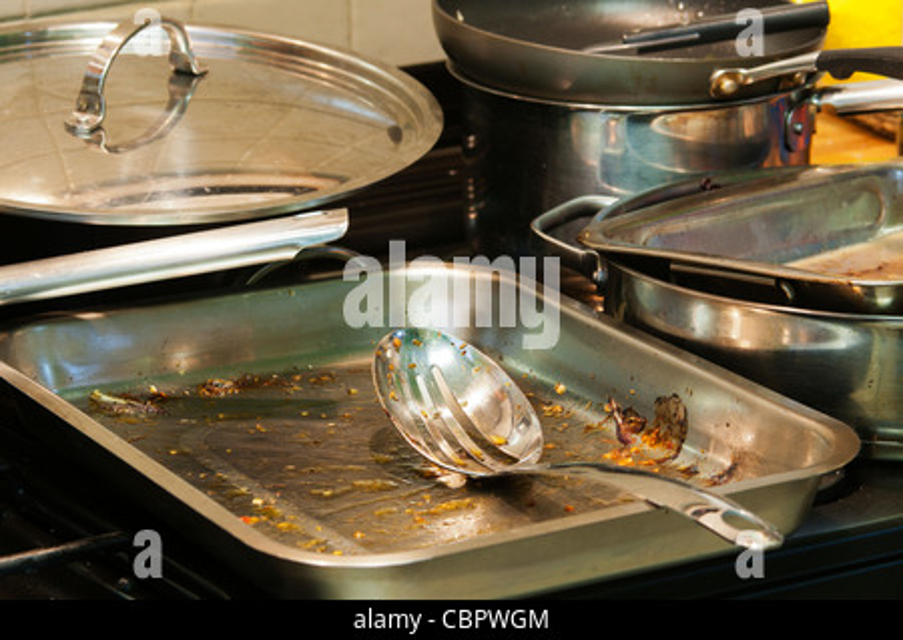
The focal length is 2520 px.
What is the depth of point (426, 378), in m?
1.447
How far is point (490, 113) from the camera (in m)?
1.656
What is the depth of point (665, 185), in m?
1.572
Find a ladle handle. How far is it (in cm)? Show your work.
Position in the image: (683, 502)
Endpoints: (544, 466), (783, 538)
Size in the image = √((783 - 544)² + (538 - 466)²) = 250 px
Actual size ≈ 12.1 cm
Depth = focal length · actual size / size in the image = 2520 · 12.1 / 250 = 122.0 cm
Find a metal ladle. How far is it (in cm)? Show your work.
Position in the image: (510, 430)
Endpoints: (374, 366), (775, 546)
Size in the image = √((775 - 374)² + (546 - 366)²) = 440 px
Actual size ≈ 24.9 cm
Depth = focal length · actual size / size in the image = 2520 · 24.9 / 440 = 142.6 cm
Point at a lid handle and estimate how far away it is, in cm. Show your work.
Position in the image: (103, 65)
Endpoints: (67, 119), (183, 27)
Size in the image = √((183 - 67)² + (119 - 27)²) = 148 px
Actual size ≈ 9.6 cm
Depth = focal length · actual size / size in the image = 2520 · 9.6 / 148 = 163.5 cm
